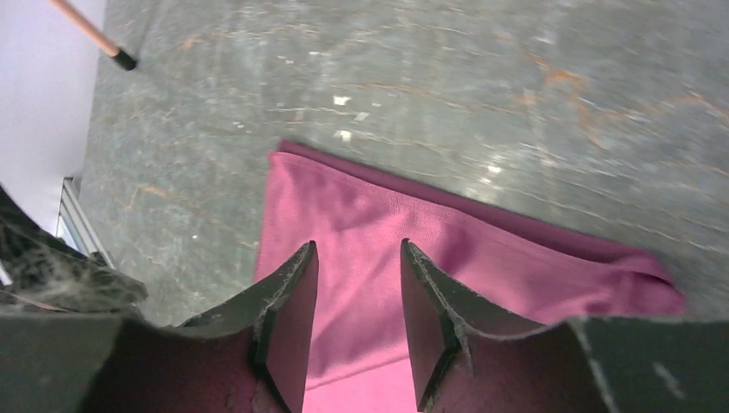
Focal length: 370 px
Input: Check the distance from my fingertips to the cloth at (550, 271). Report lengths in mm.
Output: About 93 mm straight-line.
